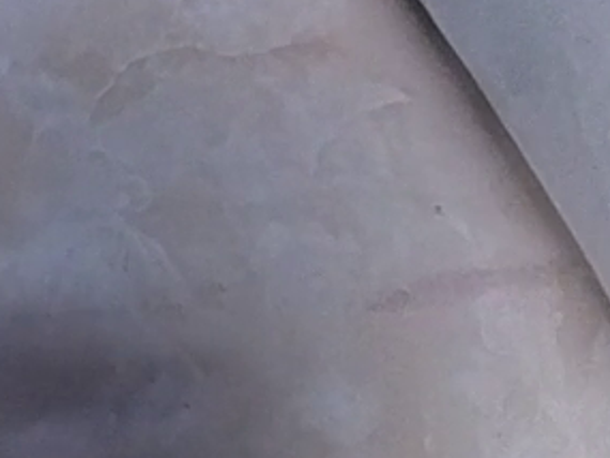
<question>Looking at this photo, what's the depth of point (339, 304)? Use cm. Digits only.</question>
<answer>16.1</answer>
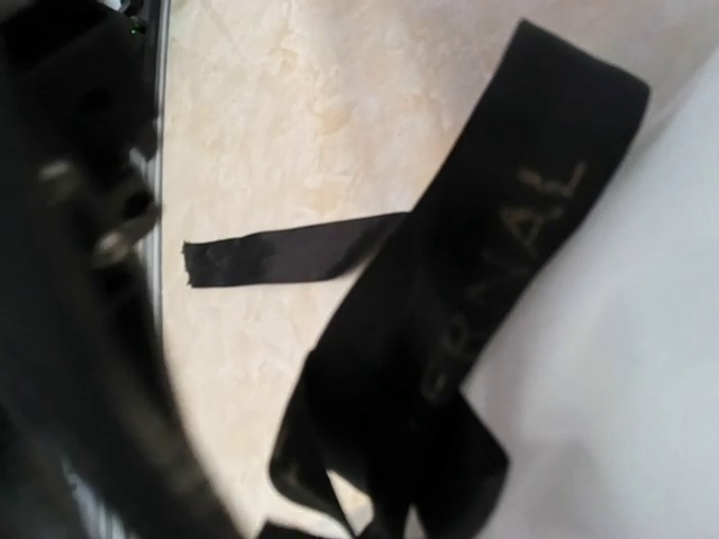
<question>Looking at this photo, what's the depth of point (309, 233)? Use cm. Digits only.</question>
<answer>23.8</answer>
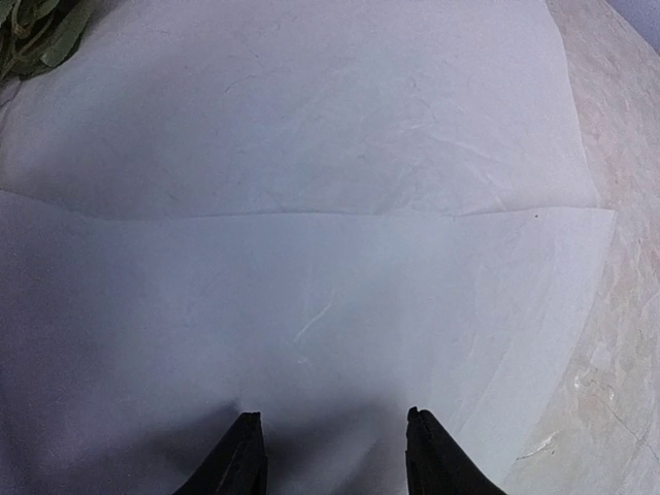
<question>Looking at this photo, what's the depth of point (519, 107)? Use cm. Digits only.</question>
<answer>15.6</answer>
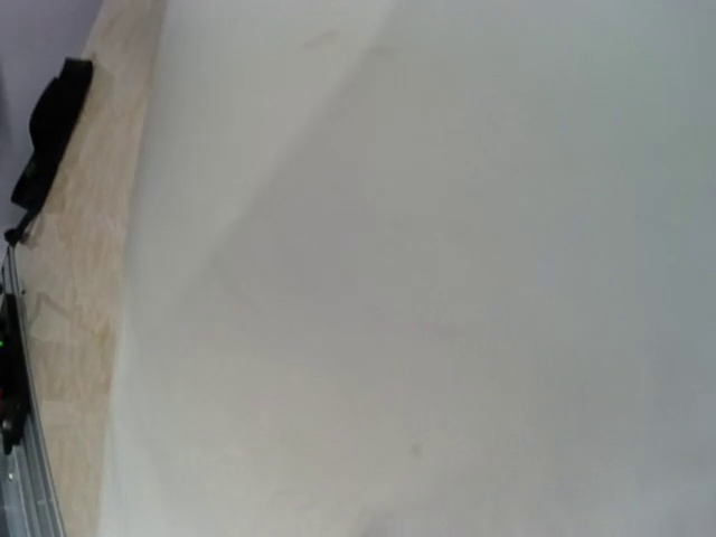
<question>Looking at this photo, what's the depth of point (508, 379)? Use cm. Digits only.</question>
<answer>14.3</answer>
